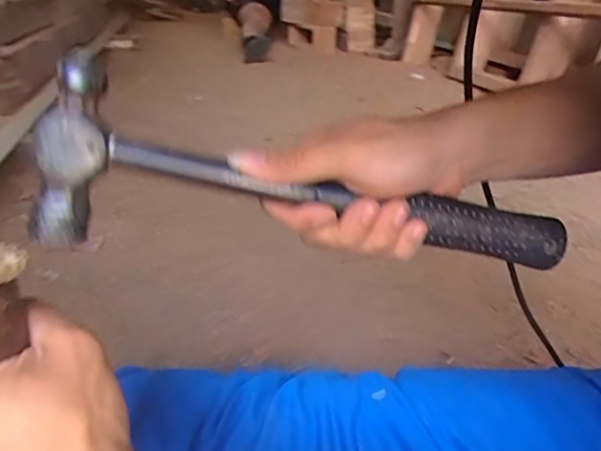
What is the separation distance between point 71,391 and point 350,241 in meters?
0.159

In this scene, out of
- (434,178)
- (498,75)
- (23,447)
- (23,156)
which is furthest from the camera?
(498,75)

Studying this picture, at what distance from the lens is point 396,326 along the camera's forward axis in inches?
27.51

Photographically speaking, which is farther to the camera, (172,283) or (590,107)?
(172,283)

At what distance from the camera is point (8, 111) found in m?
0.953

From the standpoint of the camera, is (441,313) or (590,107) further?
(441,313)

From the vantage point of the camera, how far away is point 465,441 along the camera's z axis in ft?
1.200

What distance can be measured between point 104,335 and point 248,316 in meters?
0.184

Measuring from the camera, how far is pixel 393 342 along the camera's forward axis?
2.232ft

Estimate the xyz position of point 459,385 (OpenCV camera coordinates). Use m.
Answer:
(0.118, 0.119, 0.403)

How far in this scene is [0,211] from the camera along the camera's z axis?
887 mm

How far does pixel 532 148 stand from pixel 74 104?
0.261 meters

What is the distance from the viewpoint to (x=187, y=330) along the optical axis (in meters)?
0.691

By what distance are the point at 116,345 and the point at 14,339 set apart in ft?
1.490

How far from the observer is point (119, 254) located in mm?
849

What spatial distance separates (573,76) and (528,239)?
107 mm

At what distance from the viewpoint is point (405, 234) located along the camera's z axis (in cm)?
30.7

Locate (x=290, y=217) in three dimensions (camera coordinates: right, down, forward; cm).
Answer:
(-0.6, -0.5, 30.4)

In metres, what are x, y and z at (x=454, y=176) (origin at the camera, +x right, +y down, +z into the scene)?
(0.089, -0.029, 0.314)

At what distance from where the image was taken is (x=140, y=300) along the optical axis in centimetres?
76.8

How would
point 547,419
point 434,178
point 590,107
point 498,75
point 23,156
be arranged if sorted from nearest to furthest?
1. point 434,178
2. point 590,107
3. point 547,419
4. point 23,156
5. point 498,75

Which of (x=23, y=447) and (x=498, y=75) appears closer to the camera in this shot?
(x=23, y=447)

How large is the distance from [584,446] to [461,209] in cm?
18.0
